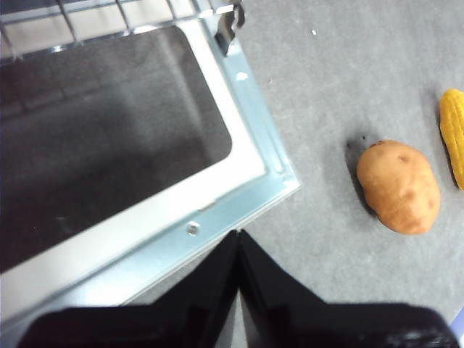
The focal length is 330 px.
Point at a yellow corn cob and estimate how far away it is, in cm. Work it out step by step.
Location: (453, 133)
Opposite edges: (450, 88), (450, 170)
Apparent span = 170 - 88 = 82 px
True span ≈ 10.1 cm
Distance = focal length × true span / apparent span = 330 × 10.1 / 82 = 40.6 cm
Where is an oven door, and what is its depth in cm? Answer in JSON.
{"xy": [218, 210], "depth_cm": 19.9}
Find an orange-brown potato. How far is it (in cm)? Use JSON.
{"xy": [399, 187], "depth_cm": 28.9}
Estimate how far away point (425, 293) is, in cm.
37.5
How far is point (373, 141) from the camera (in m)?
0.345
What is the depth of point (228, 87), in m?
0.213
